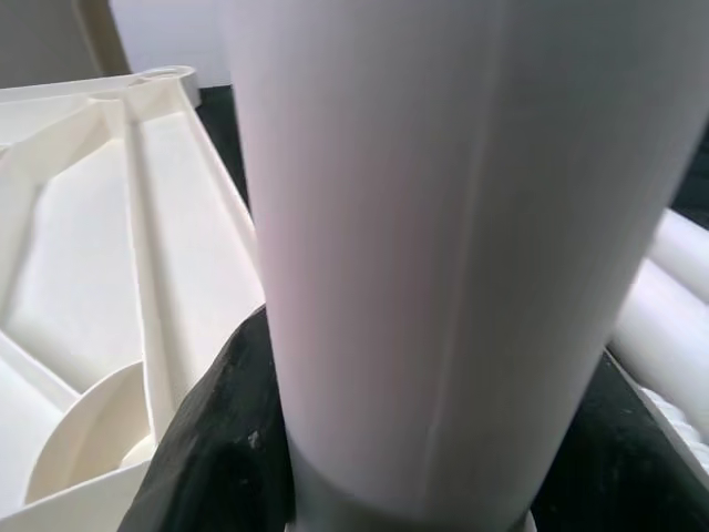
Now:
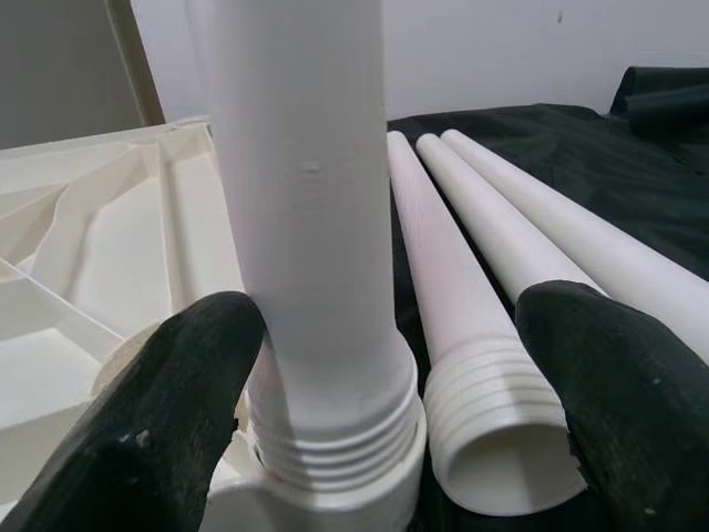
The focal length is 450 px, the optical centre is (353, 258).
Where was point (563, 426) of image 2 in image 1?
out of view
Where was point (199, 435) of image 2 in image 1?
on the gripper
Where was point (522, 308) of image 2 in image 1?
on the gripper
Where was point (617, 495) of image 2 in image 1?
on the gripper
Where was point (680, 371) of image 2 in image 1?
on the gripper
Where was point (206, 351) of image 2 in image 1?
on the gripper
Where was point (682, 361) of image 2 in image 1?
on the gripper
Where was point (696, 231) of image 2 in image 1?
out of view
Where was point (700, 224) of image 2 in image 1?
out of view
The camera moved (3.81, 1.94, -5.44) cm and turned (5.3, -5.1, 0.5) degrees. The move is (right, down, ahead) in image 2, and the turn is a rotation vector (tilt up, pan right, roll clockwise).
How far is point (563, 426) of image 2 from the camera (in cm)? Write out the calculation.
In image 1: out of view, so can't triangulate
Depth by eye ≈ 10.1 cm
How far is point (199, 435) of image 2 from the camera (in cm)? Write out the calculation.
In image 1: it moves with the camera, so can't triangulate
Depth by eye ≈ 6.8 cm
